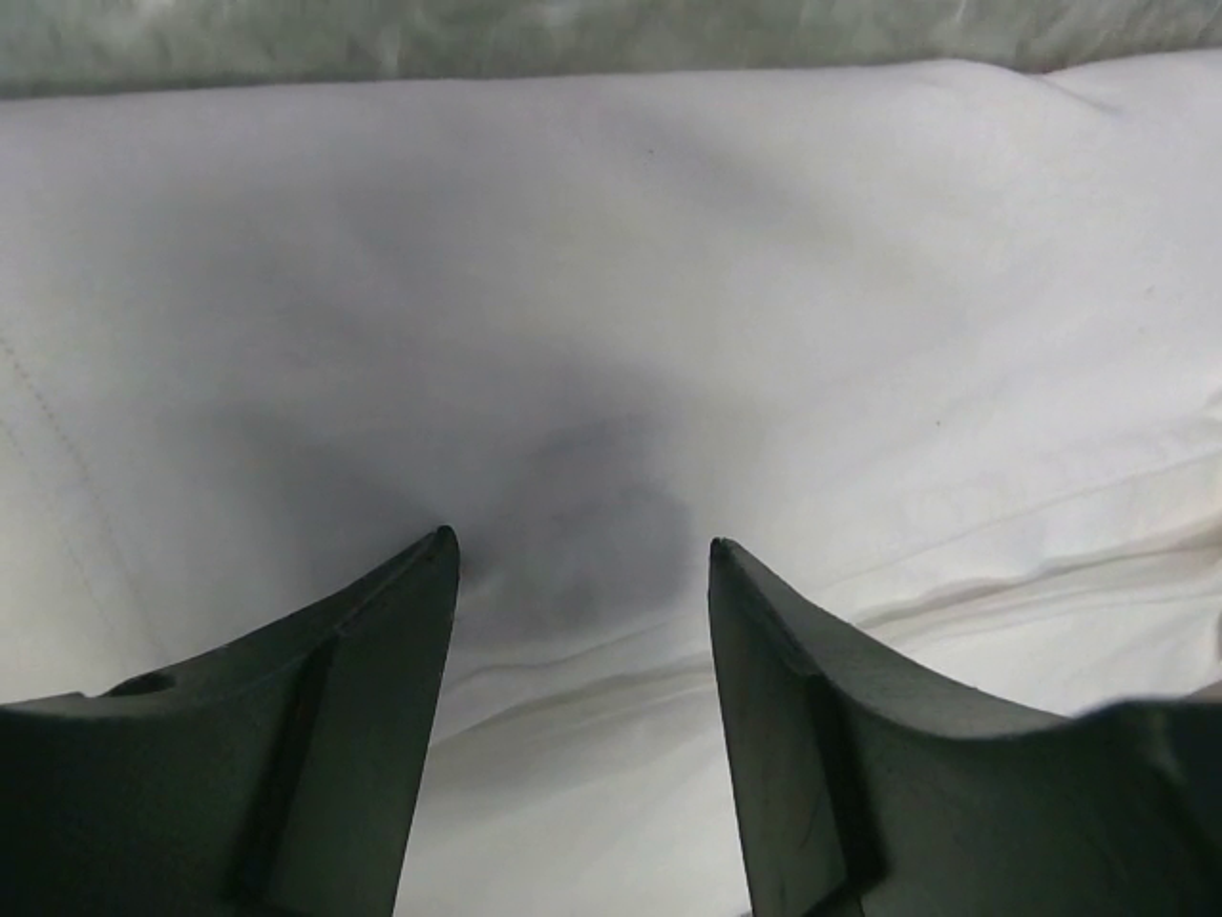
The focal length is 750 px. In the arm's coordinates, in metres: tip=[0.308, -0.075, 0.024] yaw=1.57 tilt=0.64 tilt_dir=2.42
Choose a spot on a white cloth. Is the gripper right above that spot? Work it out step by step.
White cloth: at (875, 325)
Spot straight below the gripper: (555, 525)
Offset right in the picture ≈ 0.080 m
Offset up in the picture ≈ 0.036 m
Picture right, in the arm's axes = (cos(yaw), sin(yaw)) = (cos(1.57), sin(1.57)) = (0.001, 1.000)
Picture up, in the arm's axes = (-sin(yaw), cos(yaw)) = (-1.000, 0.001)
Move = offset right × picture right + offset up × picture up = 0.080 × (0.001, 1.000) + 0.036 × (-1.000, 0.001) = (-0.036, 0.080) m
Target = tip + move = (0.308, -0.075) + (-0.036, 0.080) = (0.272, 0.005) m
Length of the move = √((-0.036)² + 0.080²) = 0.088 m
Lined up (within 0.02 m)? 0.088 ≥ 0.02, so no
